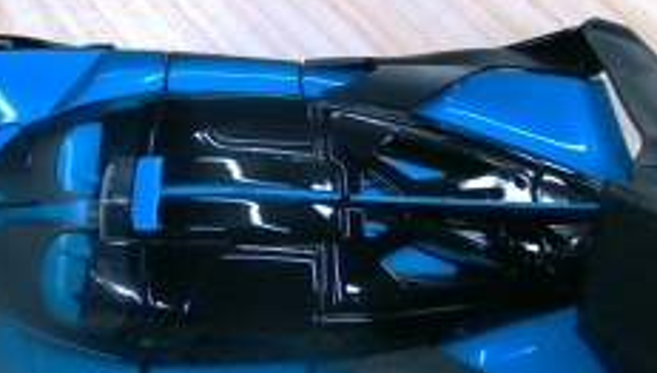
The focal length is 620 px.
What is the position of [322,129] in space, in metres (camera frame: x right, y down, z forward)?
(-0.001, -0.009, 0.097)

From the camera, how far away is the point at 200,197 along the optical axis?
0.089 m

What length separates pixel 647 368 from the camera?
8.0cm

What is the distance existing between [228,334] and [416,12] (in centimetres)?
9.6

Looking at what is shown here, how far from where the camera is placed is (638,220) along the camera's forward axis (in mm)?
80

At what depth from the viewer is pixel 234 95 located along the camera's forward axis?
9.9cm

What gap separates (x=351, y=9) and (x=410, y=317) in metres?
0.084

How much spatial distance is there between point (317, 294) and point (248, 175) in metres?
0.020

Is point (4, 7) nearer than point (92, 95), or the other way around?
point (92, 95)

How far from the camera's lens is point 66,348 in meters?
0.082

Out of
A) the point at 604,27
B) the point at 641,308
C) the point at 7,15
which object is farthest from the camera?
the point at 7,15

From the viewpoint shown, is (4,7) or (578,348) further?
(4,7)

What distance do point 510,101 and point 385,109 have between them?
0.71 inches

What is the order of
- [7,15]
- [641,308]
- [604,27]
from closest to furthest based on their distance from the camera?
[641,308] < [604,27] < [7,15]

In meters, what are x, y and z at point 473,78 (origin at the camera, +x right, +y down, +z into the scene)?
(0.021, -0.016, 0.097)

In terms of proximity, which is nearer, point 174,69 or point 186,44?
point 174,69

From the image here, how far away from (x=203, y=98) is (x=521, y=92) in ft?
0.160

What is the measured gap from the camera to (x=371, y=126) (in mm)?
98

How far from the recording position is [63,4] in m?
0.138

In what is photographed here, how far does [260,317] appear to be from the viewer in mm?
89

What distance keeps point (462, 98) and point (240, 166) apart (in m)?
0.034

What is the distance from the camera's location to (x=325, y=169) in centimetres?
9.3

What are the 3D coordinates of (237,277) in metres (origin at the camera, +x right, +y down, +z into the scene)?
(-0.014, 0.013, 0.091)
